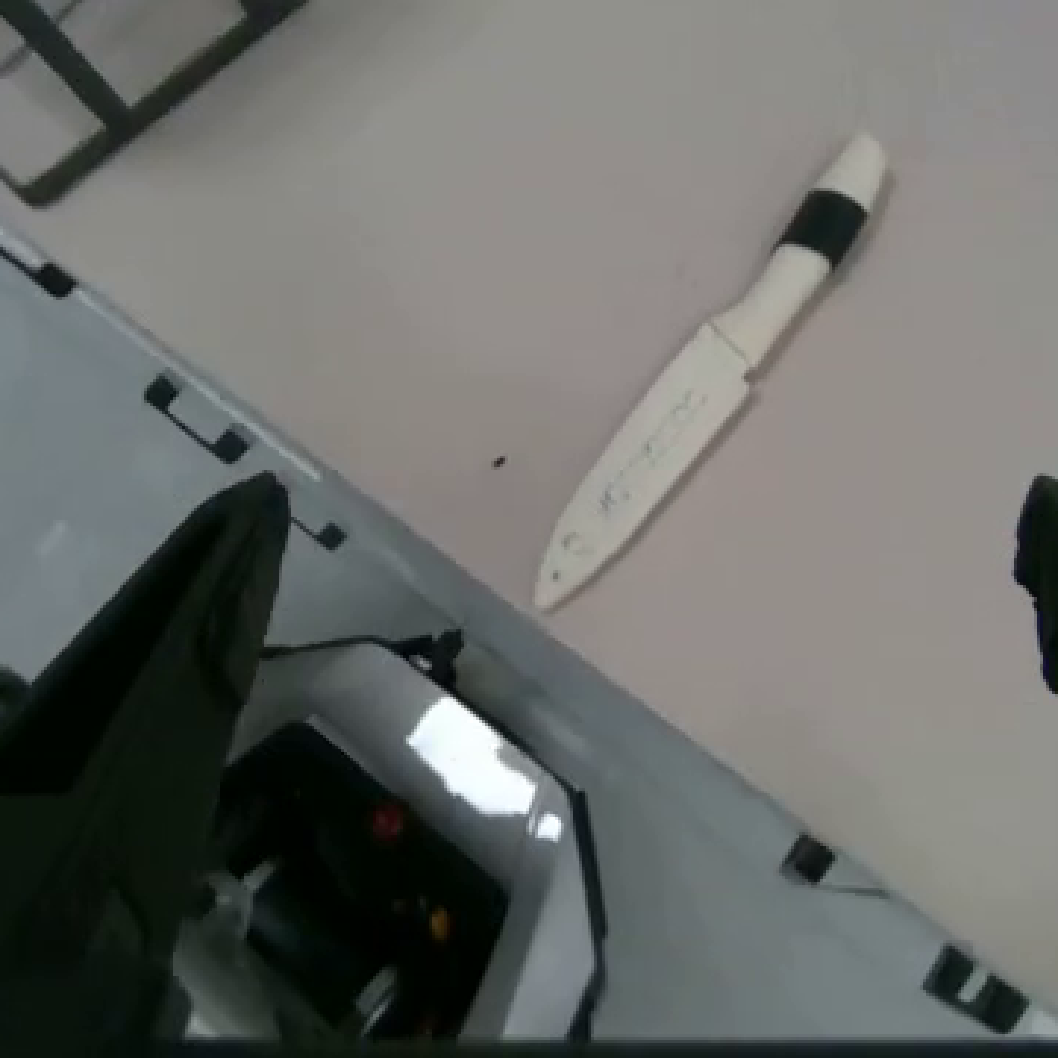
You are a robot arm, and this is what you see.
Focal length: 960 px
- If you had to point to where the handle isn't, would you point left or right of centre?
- Left
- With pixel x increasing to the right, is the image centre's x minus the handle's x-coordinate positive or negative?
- Negative
